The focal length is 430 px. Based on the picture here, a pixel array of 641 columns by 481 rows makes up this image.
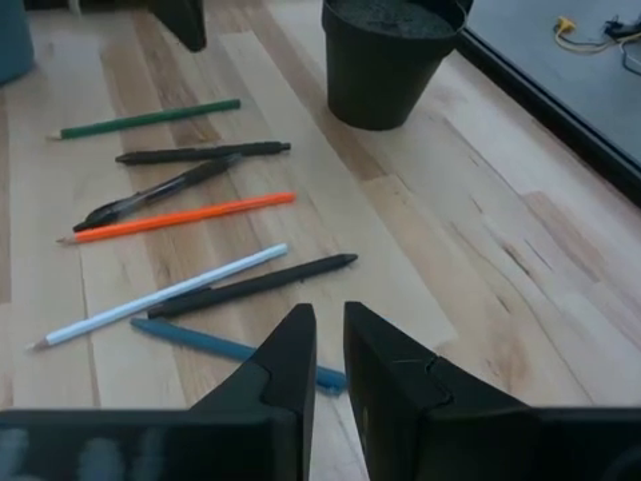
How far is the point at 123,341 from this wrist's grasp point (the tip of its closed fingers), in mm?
193

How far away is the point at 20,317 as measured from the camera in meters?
0.25

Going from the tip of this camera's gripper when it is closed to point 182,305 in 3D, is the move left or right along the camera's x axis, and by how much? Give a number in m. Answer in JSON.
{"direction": "left", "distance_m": 0.090}

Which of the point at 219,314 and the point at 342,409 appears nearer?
the point at 342,409

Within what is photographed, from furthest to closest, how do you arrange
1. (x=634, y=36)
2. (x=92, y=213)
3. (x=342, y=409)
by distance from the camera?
(x=634, y=36) → (x=92, y=213) → (x=342, y=409)

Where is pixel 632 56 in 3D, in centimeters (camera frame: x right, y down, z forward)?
(184.4, -109.0, 270.4)

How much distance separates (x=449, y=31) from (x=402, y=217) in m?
0.17

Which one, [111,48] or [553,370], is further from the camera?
[111,48]

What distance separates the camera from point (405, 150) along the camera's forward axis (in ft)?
1.33

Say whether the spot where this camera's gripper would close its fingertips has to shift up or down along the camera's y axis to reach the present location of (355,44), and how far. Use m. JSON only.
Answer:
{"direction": "up", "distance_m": 0.174}

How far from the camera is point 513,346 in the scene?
293mm

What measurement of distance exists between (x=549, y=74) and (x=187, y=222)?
2.67 metres

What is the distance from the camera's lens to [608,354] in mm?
299

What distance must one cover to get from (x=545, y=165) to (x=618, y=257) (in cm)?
10.7

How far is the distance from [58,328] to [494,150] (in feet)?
1.29

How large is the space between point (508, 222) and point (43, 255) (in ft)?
1.16

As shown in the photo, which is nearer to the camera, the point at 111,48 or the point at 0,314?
the point at 0,314

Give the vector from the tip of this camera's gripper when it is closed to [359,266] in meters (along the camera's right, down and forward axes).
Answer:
(0.026, 0.000, 0.206)

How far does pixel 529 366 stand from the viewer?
285 mm

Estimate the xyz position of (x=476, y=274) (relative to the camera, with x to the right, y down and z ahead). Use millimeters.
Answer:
(113, 25, 326)

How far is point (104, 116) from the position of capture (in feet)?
1.25

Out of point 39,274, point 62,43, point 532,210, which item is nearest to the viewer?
point 39,274

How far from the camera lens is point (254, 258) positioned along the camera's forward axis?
300mm

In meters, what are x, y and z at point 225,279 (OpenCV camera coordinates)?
(-0.066, 0.027, 0.292)

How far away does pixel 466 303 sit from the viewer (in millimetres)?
309

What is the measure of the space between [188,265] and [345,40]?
0.22 meters

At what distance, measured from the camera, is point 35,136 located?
35.1 centimetres
